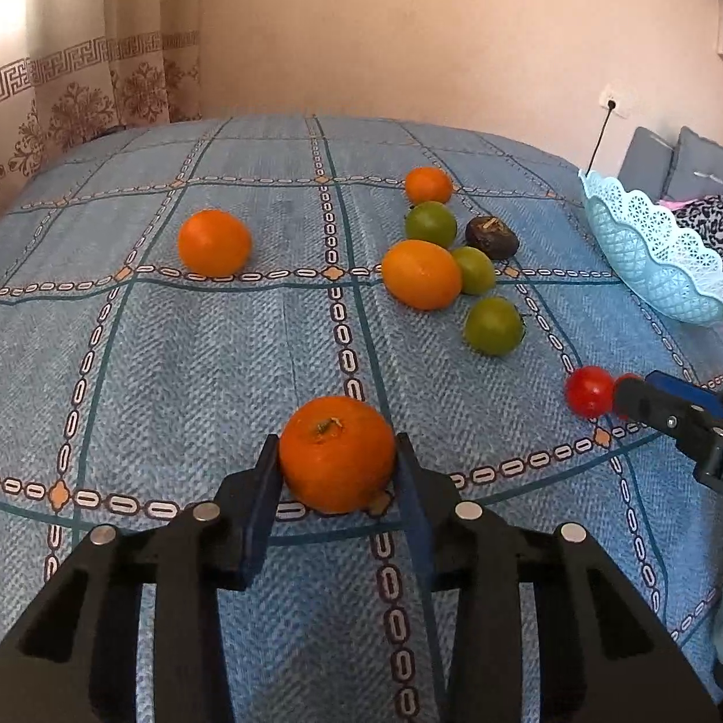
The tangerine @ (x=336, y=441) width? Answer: approximately 3.6 cm
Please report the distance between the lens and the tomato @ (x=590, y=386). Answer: approximately 14.1 cm
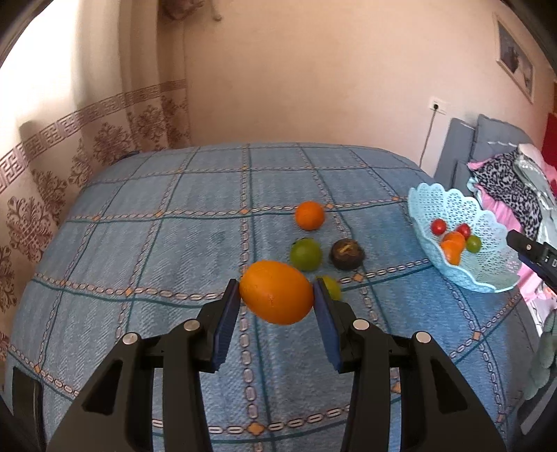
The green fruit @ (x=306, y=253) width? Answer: approximately 3.3 cm
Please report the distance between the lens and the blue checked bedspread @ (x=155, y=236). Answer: approximately 24.7 cm
